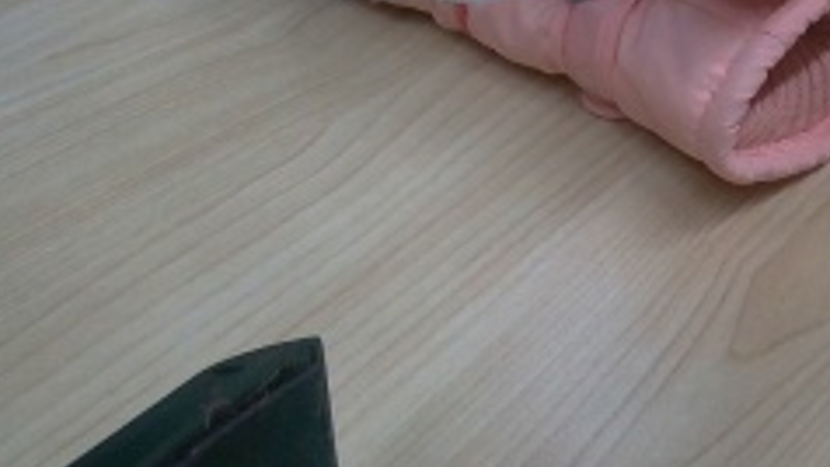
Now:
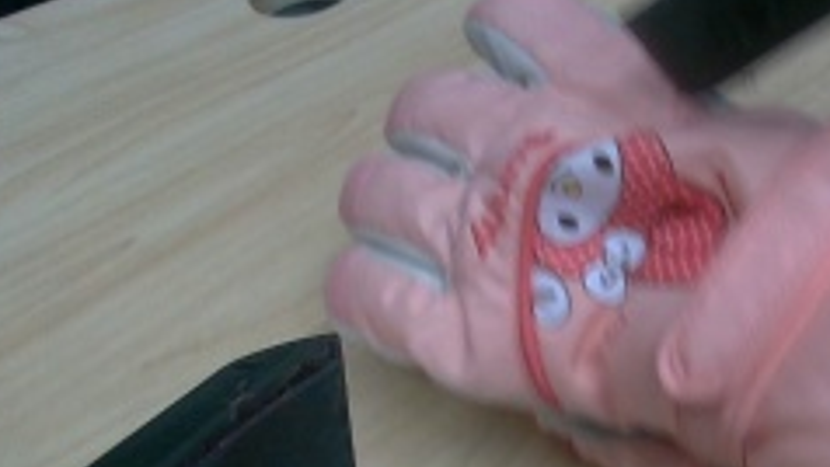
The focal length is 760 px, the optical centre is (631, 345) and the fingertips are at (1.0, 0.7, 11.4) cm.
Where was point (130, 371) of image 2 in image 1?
[35, 61]
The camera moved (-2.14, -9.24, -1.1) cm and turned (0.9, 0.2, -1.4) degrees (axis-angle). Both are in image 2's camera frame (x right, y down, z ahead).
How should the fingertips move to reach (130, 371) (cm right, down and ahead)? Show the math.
Match in image 1: (35, 61)
Lens distortion: small
With the camera's turn undone = (35, 61) rotated by (-0.9, -0.2, 1.4) degrees = (41, 59)
Disparity in y = 59 − 371 = -312 px
Pixels from centre = 59 − 345 = -286 px
Depth = (focal length × move down − pixels from centre × move ahead) / disparity = (760 × (-9.24) − (-286) × (-1.1)) / (-312) = (-7022.4 − 314.6) / (-312) = -7337 / (-312) = 23.5 cm
Right of the camera ≈ -15.7 cm
Down from the camera ≈ 0.8 cm
Offset = (right, down, depth) − fingertips = (-15.7, 0.8, 23.5) − (1.0, 0.7, 11.4) = (-16.7, 0.1, 12.1) cm
Between the fingers? no
